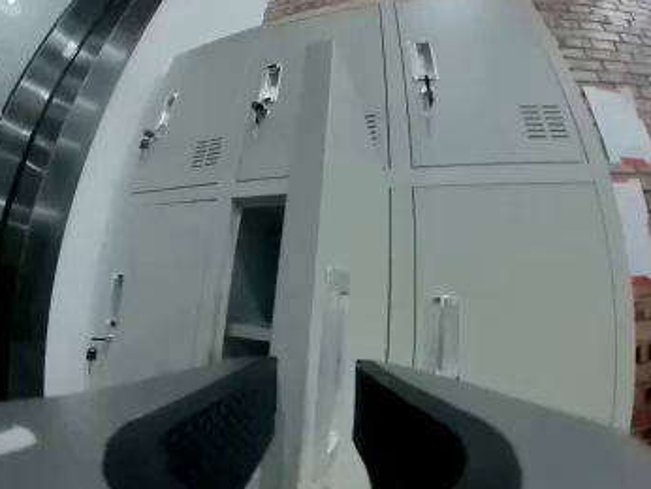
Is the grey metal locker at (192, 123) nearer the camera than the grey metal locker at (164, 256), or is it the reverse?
grey metal locker at (164, 256)

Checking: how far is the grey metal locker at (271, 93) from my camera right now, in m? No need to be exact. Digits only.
0.52

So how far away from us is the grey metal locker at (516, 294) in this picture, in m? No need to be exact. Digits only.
0.30

